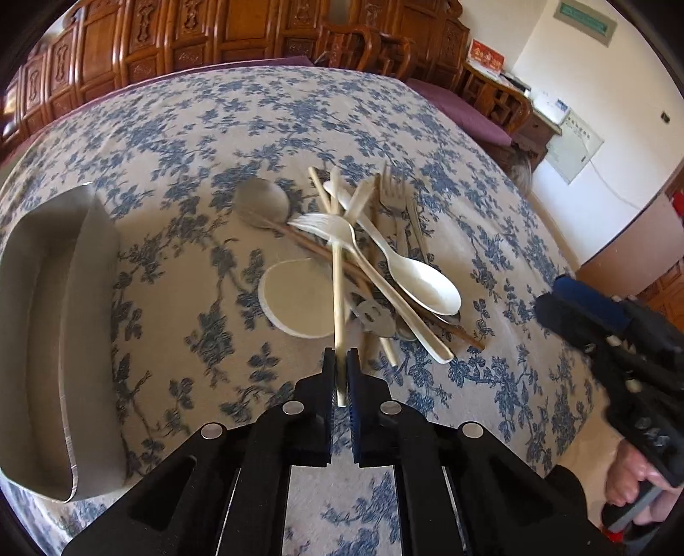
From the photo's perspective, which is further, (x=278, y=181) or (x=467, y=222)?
(x=467, y=222)

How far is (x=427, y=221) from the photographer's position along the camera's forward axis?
239 mm

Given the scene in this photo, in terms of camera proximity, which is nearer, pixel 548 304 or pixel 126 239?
pixel 548 304

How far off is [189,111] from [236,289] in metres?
0.315

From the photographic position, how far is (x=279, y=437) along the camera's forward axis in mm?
64

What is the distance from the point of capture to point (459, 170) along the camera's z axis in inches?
12.43

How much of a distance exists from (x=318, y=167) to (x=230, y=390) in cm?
21.6

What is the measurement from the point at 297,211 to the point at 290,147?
103 mm

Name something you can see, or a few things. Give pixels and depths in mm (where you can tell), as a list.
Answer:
- pale chopstick (337,294): 151 mm
- metal tray (51,334)
- round white spoon bowl (299,299): 149 mm
- floral-clothed worktop (179,128): 242 mm

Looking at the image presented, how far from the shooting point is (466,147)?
1.226 ft

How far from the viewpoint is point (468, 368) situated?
6.85 inches

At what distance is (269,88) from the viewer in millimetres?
338

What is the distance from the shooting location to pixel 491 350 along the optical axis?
0.186 m

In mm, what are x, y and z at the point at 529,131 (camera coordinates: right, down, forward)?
(1054, -890, 982)

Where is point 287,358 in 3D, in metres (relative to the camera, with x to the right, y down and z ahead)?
(-0.032, 0.040, 0.151)

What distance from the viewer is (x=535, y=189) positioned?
1.330 m

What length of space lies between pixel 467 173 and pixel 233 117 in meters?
0.330

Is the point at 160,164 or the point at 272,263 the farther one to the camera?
the point at 160,164
